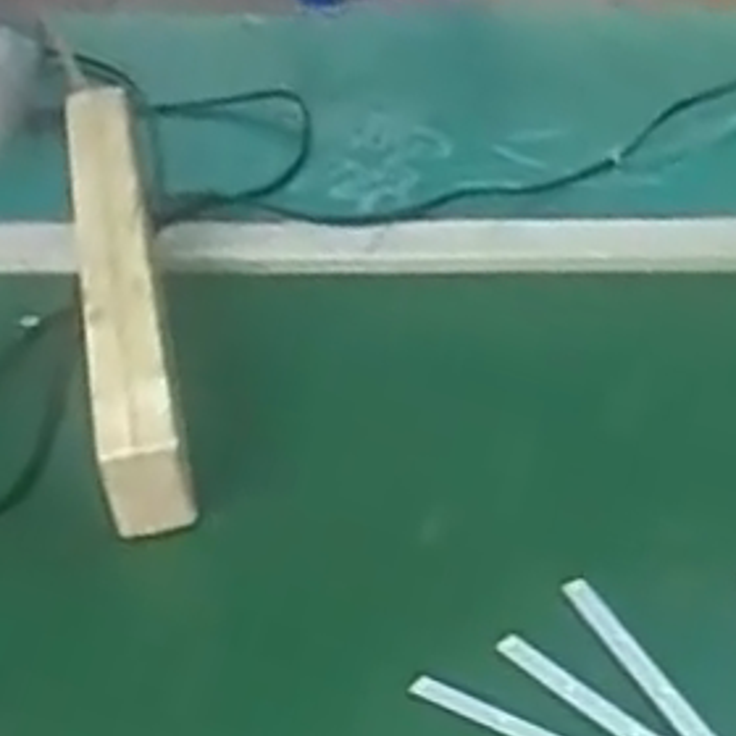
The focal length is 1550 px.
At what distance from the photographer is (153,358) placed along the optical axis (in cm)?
69.1

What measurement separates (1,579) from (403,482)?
0.583 ft

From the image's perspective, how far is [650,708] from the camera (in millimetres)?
563

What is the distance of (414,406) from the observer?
72.1 centimetres

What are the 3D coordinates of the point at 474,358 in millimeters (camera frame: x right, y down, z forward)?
(51, -4, 734)

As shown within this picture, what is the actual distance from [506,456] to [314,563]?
10.2 centimetres

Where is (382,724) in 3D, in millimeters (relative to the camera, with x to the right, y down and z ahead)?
(5, 134, 574)

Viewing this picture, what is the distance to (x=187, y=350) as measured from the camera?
0.773 m

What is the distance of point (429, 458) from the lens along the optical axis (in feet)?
2.270

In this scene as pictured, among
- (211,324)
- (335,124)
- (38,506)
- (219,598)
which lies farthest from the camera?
(335,124)

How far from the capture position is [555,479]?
672 mm

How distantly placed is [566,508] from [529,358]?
0.097 meters

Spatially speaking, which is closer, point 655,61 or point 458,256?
point 458,256

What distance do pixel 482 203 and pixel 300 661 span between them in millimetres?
359

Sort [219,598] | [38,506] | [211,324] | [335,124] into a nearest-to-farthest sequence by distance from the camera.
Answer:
[219,598], [38,506], [211,324], [335,124]

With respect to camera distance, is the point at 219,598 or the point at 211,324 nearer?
the point at 219,598

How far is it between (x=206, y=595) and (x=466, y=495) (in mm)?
120

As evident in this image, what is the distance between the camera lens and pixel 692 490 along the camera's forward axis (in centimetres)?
66.0

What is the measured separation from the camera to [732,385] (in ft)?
2.320

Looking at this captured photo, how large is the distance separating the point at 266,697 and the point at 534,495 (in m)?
0.152

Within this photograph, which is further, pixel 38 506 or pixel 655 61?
pixel 655 61

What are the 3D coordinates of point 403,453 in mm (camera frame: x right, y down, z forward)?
(16, 39, 699)

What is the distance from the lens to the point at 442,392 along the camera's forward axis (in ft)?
2.375
